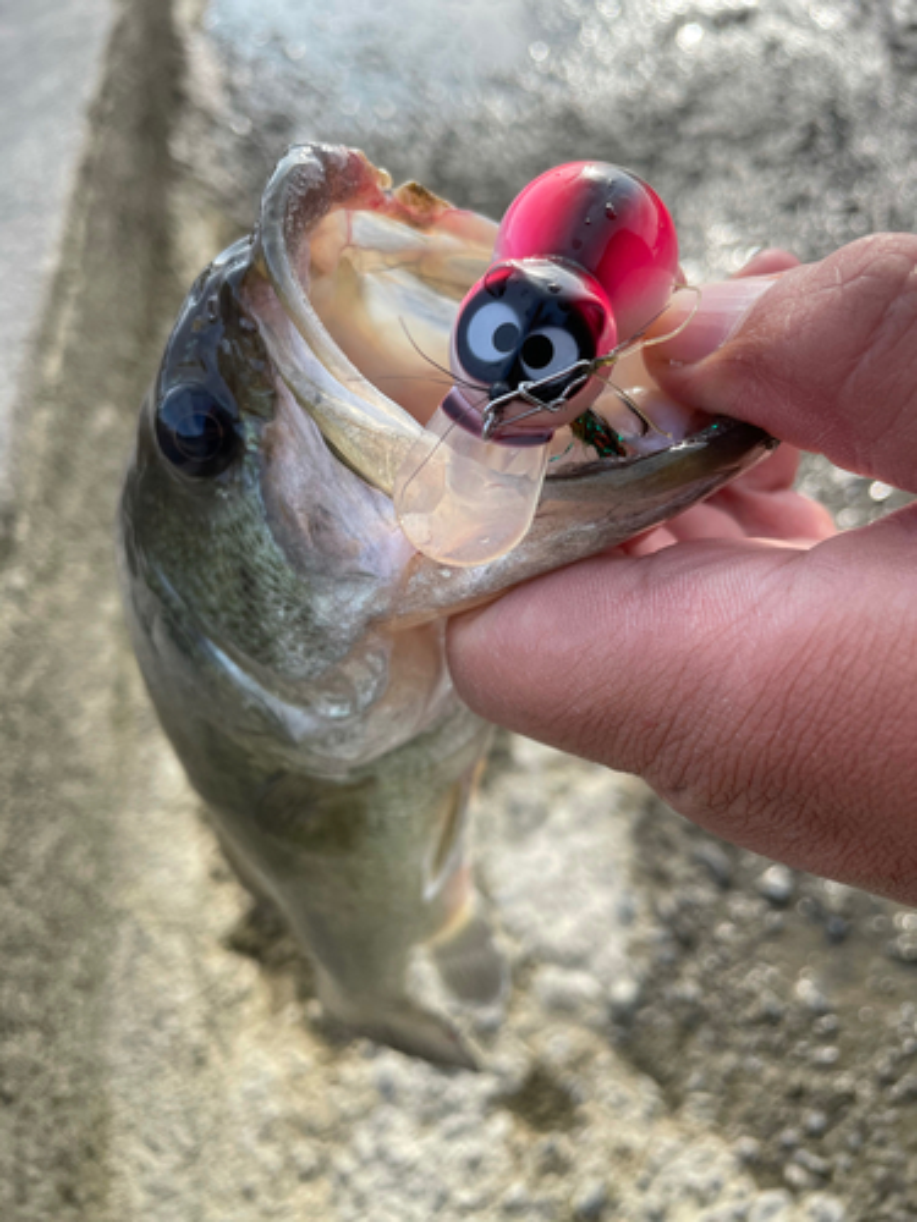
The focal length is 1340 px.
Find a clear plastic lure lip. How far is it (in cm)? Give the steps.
Pixel: (468, 487)
Endpoints: (443, 563), (480, 414)
Span in the image = √((480 - 443)² + (563 - 414)²) = 154 px
True span ≈ 1.9 cm
Distance from the camera = focal length · true span / span in the image = 1340 · 1.9 / 154 = 16.5 cm
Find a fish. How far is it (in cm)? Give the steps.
Pixel: (346, 585)
Endpoints: (324, 145), (360, 1032)
Span in the image = √((360 - 324)² + (1032 - 145)²) = 888 px
True span ≈ 13.1 cm
Distance from the camera = focal length · true span / span in the image = 1340 · 13.1 / 888 = 19.8 cm
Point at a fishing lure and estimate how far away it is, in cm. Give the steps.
Pixel: (536, 358)
Endpoints: (434, 558), (624, 172)
Span in the image = √((624 - 434)² + (558 - 172)²) = 430 px
True span ≈ 5.1 cm
Distance from the camera = focal length · true span / span in the image = 1340 · 5.1 / 430 = 15.9 cm
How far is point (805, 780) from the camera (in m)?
0.165
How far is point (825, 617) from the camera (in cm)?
16.0
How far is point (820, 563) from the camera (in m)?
0.164
